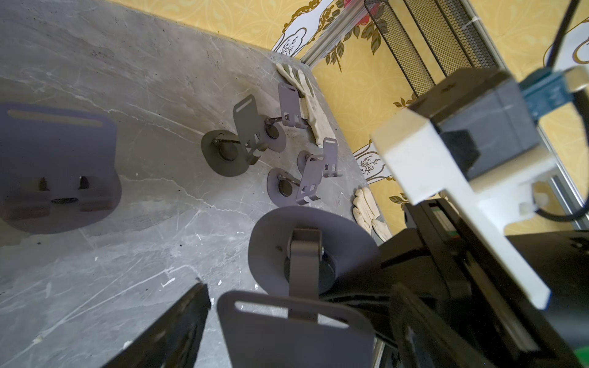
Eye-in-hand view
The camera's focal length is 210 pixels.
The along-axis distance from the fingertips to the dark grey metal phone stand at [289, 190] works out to 29.6 centimetres.
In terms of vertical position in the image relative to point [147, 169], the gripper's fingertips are further down.
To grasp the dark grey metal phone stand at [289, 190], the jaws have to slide left.
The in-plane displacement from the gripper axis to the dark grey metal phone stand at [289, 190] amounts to 1.2 centimetres left and 11.9 centimetres down.
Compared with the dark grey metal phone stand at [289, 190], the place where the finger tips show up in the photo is lower.
